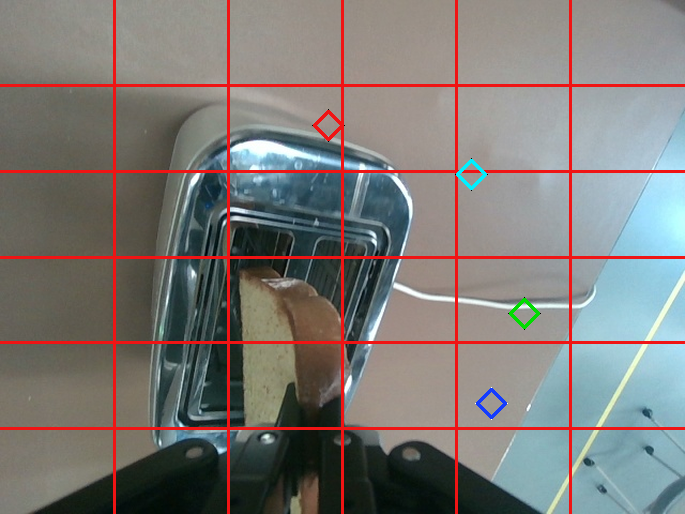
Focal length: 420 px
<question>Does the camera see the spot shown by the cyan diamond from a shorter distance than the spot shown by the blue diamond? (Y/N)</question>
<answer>Y</answer>
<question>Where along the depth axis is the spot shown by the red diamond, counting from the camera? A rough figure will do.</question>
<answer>17 inches</answer>
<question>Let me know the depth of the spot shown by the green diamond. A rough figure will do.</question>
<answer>26 inches</answer>
